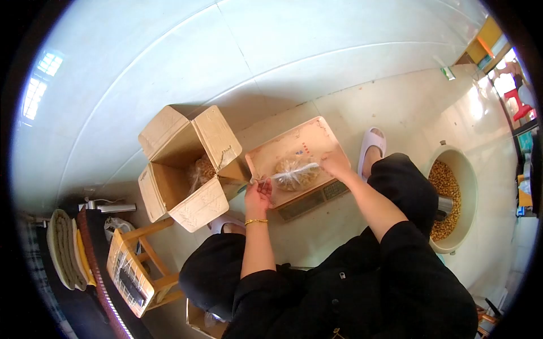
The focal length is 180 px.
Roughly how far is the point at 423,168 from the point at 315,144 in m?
0.38

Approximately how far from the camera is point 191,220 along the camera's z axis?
0.46m

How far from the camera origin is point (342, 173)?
0.43 metres

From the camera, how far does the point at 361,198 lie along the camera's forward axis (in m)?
0.37

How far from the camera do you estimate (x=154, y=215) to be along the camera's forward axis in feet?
1.51

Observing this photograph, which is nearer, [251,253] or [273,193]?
[251,253]

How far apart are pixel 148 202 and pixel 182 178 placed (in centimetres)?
18.0

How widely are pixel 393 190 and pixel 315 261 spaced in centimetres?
51.3

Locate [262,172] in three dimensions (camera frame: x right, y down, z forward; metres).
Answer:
(-0.054, -0.007, 0.634)

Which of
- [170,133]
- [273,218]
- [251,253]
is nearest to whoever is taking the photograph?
[251,253]

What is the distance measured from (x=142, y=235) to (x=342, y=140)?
0.99m

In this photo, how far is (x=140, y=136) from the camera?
447mm

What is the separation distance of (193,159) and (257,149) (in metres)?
0.26

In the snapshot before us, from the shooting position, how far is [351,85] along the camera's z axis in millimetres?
735

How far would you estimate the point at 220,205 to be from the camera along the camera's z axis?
45.3 cm

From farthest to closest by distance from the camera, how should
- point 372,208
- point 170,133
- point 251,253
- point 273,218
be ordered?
point 273,218 → point 170,133 → point 251,253 → point 372,208

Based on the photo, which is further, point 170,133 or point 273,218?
point 273,218

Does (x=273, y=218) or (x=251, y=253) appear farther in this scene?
(x=273, y=218)

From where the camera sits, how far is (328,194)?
0.66 m

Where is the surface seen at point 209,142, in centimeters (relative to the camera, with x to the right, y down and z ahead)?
(-18.4, -8.7, 45.0)

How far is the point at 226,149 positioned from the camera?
439 mm

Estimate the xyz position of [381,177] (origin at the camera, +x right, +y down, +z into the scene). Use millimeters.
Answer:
(276, 10, 406)

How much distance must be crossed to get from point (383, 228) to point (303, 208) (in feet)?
1.30
